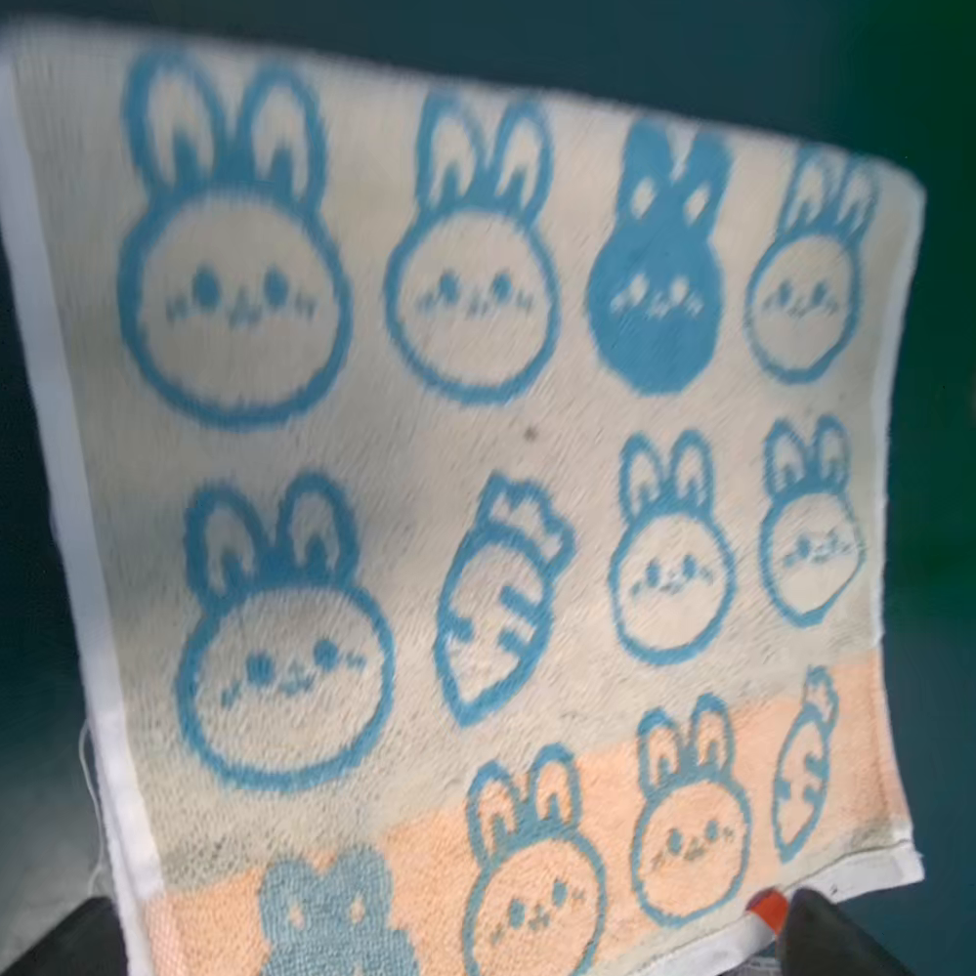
**Will moving the gripper forward by 4.7 cm undershoot the towel @ 458,352 at the fingertips? Write 1 for yes and 0 for no.**
1

**Looking at the photo, should the gripper move up or down to increase its distance from the towel @ 458,352?**
down

